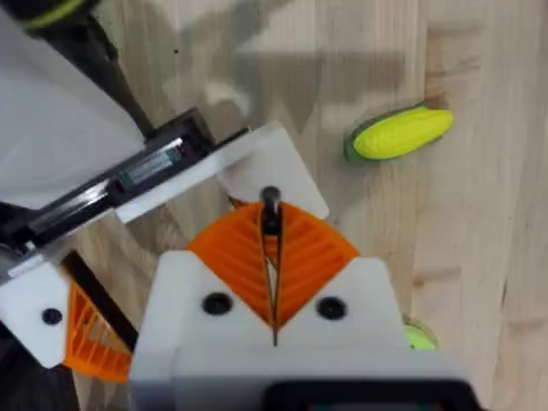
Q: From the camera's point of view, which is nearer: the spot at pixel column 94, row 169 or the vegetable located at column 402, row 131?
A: The spot at pixel column 94, row 169.
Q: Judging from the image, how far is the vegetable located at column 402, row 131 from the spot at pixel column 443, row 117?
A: 1.4 inches.
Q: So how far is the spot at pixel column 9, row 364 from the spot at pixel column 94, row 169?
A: 9.3 inches.
